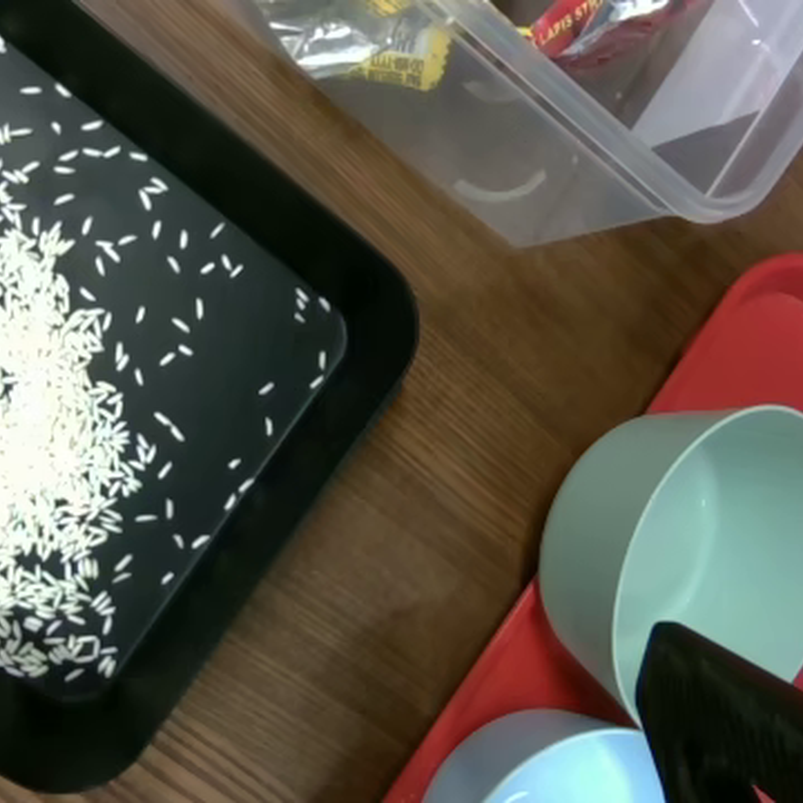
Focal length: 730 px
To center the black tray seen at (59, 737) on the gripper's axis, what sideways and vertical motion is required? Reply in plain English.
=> In the end effector's frame, pointing the fingers straight at the black tray seen at (59, 737) calls for a shift of 7.3 centimetres to the left and 12.0 centimetres down.
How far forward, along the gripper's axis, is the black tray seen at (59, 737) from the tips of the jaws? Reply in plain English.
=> The approach depth from the fingertips to the black tray seen at (59, 737) is about 8.5 centimetres.
